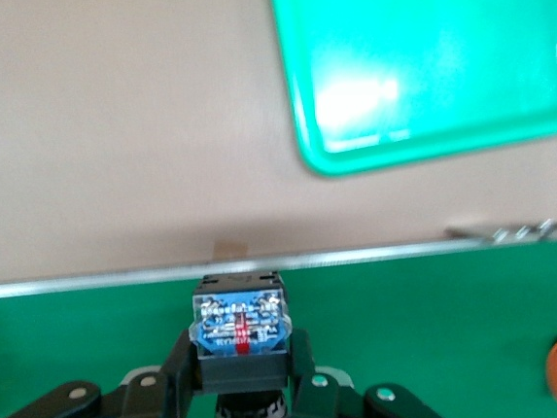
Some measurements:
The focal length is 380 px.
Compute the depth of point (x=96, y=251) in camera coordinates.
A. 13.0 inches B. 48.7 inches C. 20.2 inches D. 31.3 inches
A. 13.0 inches
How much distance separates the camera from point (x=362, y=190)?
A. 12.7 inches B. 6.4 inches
A. 12.7 inches
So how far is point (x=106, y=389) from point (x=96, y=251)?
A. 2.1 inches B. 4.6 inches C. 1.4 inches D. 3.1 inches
B. 4.6 inches
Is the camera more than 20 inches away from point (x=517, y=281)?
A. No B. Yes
A. No
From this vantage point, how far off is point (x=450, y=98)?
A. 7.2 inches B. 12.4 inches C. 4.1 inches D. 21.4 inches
B. 12.4 inches
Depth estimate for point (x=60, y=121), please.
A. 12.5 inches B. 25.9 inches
A. 12.5 inches
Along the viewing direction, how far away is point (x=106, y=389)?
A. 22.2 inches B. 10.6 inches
B. 10.6 inches
